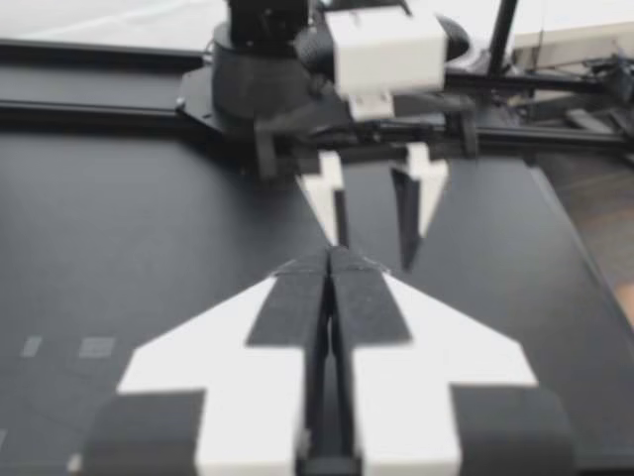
From the look of it, the point at x=532, y=189 is 69 centimeters from the camera.
The camera sees the point at x=168, y=245 at a depth of 56 centimeters.
As the crow flies, the point at x=613, y=432 to the point at x=70, y=129 is 61 centimeters.
The point at x=613, y=432 sits 44 centimeters from the camera.
